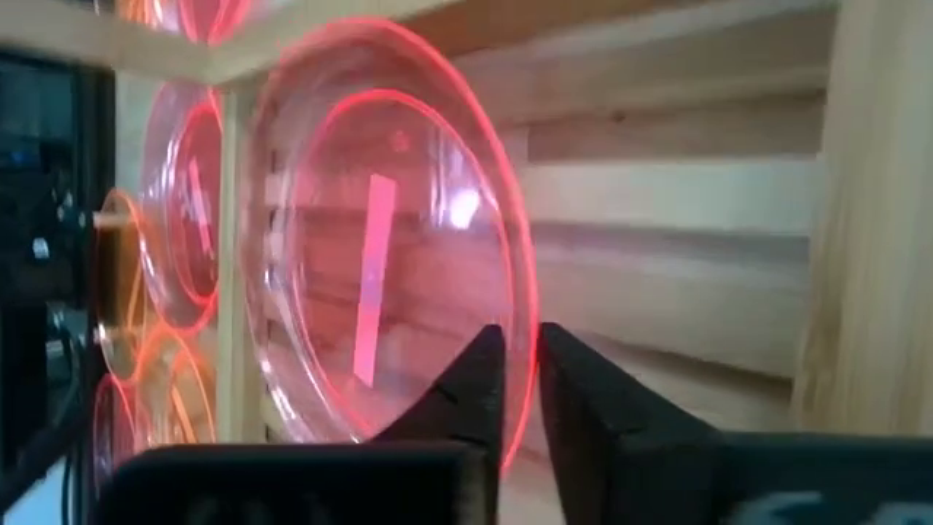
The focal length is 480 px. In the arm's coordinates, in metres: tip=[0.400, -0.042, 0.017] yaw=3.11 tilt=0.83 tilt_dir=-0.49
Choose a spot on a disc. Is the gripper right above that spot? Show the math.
Disc: pixel (389, 261)
Going straight down, the gripper lands at: (568, 334)
Gap right in the picture ≈ -0.069 m
Gap up in the picture ≈ 0.018 m
Picture right, in the arm's axes = (cos(yaw), sin(yaw)) = (cos(3.11), sin(3.11)) = (-1.000, 0.032)
Picture up, in the arm's axes = (-sin(yaw), cos(yaw)) = (-0.032, -1.000)
Move = gap right · picture right + gap up · picture up = -0.069 · (-1.000, 0.032) + 0.018 · (-0.032, -1.000) = (0.068, -0.020) m
Goal = tip + move = (0.400, -0.042) + (0.068, -0.020) = (0.468, -0.062) m
Distance to move = √(0.068² + (-0.020)²) = 0.071 m
Lined up (within 0.02 m)? 0.071 ≥ 0.02, so no
